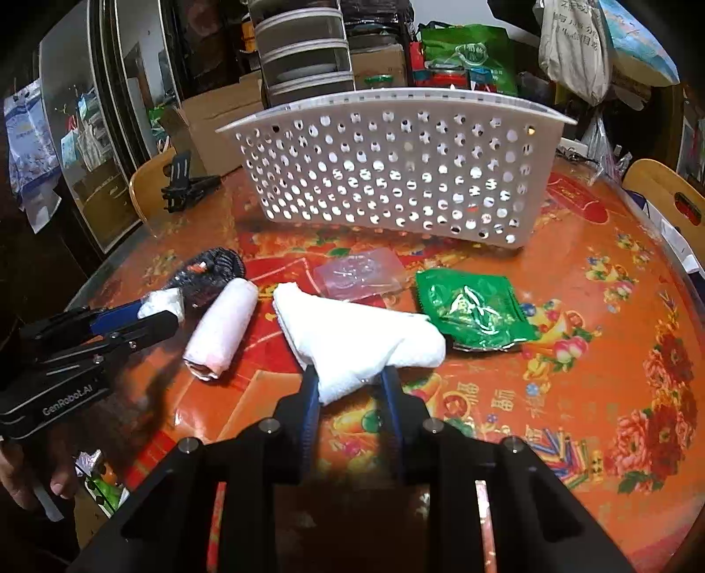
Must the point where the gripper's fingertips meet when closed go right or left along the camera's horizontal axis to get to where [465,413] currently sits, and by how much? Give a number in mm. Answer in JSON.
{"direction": "right", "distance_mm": 61}

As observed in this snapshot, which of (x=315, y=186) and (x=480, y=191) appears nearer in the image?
(x=480, y=191)

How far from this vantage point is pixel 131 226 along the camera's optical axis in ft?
2.31

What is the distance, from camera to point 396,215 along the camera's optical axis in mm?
215

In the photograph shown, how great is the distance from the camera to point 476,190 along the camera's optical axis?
6.57 inches

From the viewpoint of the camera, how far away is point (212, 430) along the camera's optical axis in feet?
0.46

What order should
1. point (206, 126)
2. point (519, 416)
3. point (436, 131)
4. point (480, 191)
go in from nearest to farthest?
point (519, 416), point (436, 131), point (480, 191), point (206, 126)

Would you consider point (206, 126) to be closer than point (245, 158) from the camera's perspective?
No

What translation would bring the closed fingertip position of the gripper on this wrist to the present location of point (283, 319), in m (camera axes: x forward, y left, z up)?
(0.020, 0.039, 0.027)

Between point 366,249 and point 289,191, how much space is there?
0.09 meters

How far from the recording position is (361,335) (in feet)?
0.42

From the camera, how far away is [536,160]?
129 mm

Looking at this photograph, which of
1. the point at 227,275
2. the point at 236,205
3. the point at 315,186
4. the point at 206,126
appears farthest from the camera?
the point at 206,126

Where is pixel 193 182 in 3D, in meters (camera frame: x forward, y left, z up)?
(0.406, 0.290, 0.222)

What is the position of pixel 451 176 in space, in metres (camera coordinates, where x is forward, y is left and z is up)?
(0.166, -0.071, 0.088)

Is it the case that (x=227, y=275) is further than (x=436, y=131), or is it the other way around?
(x=227, y=275)

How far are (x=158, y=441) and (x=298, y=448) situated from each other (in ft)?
0.47

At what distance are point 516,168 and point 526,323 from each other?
10.3cm

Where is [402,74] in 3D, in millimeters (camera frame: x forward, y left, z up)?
(745, -202, 867)

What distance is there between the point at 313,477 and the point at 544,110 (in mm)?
318

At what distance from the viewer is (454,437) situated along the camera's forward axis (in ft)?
0.22

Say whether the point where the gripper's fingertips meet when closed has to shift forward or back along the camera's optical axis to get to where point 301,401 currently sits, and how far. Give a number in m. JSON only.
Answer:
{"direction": "back", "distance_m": 0.038}

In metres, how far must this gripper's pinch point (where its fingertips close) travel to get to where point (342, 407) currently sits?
0.03

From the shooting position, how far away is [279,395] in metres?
0.15

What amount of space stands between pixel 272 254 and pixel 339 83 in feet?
1.91

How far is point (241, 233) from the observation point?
298mm

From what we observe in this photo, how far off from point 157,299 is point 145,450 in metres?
0.11
